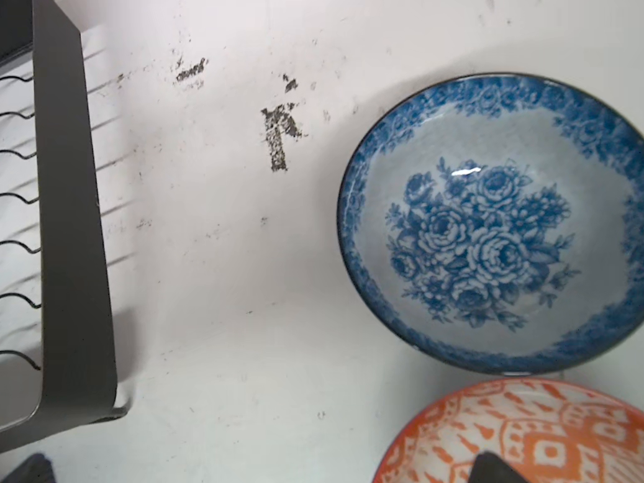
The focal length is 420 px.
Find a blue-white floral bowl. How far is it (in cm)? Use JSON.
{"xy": [508, 218], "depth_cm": 20.2}
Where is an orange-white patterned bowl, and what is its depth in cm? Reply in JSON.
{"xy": [620, 472], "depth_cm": 14.9}
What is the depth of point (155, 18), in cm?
34.1
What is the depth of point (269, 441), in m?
0.214
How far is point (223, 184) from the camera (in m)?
0.271
